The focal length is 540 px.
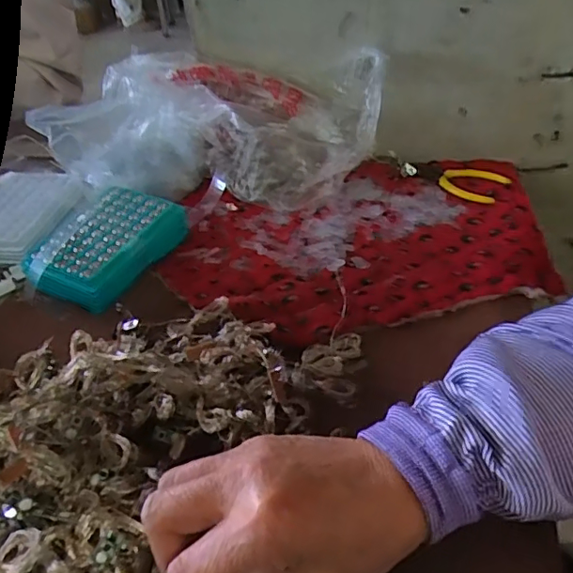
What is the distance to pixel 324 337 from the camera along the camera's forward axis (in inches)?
16.49

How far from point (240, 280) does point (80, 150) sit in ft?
0.829

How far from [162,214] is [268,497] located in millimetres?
352

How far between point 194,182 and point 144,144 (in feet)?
0.228

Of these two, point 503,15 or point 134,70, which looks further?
point 134,70

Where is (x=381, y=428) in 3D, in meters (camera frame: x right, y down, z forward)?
(0.051, 0.076, 0.288)

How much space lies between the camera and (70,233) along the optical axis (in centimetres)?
52.0

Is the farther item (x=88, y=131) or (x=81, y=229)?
(x=88, y=131)

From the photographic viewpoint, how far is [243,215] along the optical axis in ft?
1.852

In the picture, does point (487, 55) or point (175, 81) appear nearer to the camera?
point (487, 55)

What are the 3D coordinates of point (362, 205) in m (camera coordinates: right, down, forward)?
(0.078, -0.083, 0.556)

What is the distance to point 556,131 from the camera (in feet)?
1.836

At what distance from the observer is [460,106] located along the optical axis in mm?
562

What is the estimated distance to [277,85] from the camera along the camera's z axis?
1.891 feet

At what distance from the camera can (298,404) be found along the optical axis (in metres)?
0.380

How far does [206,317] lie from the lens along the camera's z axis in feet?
1.410

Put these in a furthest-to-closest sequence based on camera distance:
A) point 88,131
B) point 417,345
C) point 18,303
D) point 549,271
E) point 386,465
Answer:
point 88,131, point 18,303, point 549,271, point 417,345, point 386,465

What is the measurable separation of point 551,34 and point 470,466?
431 millimetres

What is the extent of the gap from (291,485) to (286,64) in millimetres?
468

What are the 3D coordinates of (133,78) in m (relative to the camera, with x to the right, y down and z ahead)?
(-0.165, -0.225, 0.587)

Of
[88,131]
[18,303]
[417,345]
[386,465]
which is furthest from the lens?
[88,131]

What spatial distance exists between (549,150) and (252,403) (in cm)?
43.3

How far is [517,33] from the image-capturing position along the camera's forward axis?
50.7 centimetres
